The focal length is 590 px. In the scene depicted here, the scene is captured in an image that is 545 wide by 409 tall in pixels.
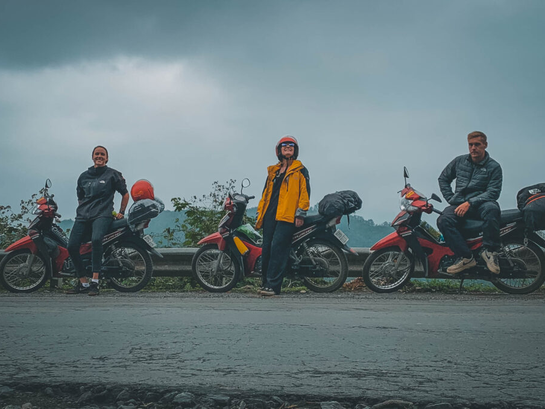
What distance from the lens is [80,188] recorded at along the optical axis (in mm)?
8199

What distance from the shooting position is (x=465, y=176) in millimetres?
7483

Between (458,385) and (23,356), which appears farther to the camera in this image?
(23,356)

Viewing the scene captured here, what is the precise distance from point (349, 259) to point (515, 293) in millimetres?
2335

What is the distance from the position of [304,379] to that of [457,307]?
329 centimetres

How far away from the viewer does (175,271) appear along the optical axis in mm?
8956

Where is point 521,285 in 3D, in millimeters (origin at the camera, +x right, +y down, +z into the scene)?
(3141, 1022, 7403)

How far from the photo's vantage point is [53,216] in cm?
856

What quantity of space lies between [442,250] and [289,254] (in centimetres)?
198

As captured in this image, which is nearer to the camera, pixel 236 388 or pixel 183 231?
pixel 236 388

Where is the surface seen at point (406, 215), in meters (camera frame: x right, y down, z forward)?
(1.75, 0.14, 7.71)

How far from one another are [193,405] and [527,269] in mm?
5904

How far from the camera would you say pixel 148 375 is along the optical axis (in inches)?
118

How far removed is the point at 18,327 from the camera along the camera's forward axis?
456cm

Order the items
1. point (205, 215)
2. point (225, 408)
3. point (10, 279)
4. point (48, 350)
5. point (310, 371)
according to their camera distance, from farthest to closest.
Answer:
point (205, 215), point (10, 279), point (48, 350), point (310, 371), point (225, 408)

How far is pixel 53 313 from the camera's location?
534 cm

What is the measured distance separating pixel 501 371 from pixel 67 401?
2174 millimetres

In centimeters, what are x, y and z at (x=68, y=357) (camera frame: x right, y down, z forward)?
(-119, 89, 344)

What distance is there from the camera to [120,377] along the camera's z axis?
9.67 feet

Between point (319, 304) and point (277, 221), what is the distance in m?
1.73

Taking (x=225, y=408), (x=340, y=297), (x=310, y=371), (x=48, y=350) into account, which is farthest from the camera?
(x=340, y=297)

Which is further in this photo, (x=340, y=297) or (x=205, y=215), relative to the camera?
(x=205, y=215)

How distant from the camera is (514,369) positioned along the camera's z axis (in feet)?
10.3
